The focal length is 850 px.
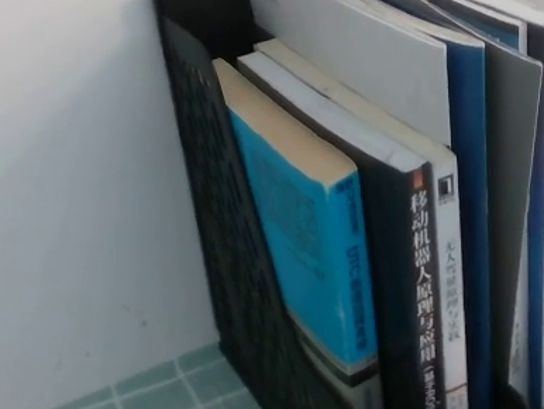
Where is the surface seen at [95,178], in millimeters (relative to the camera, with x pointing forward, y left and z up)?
(559, 112, 17)

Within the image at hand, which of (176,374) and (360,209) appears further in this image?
(176,374)

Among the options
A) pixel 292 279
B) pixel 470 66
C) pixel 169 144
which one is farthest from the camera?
pixel 169 144

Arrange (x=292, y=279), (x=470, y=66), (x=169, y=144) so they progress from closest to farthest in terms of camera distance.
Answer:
(x=470, y=66)
(x=292, y=279)
(x=169, y=144)

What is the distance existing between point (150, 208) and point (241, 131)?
0.16 metres

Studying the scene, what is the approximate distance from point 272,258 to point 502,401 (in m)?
0.15

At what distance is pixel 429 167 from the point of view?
1.171 feet

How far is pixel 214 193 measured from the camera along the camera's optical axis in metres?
0.53

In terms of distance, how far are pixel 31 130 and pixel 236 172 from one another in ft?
0.45

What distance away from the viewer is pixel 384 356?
1.423 feet

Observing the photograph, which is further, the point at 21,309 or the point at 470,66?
the point at 21,309

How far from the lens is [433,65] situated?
0.35 meters

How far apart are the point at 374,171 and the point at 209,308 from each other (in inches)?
11.96

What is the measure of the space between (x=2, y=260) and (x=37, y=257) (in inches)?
0.83

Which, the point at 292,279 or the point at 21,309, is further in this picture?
the point at 21,309

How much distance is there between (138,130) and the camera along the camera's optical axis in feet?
1.83

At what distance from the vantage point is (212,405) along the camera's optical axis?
60.7 cm

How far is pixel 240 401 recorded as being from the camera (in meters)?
0.61

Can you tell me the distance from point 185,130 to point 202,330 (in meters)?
0.18

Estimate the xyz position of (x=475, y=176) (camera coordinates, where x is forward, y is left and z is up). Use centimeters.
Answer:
(36.9, -8.9, 1.2)

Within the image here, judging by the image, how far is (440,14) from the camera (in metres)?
0.37

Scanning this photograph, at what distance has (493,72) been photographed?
1.140 feet

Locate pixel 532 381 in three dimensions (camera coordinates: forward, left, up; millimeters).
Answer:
(464, -143, -98)
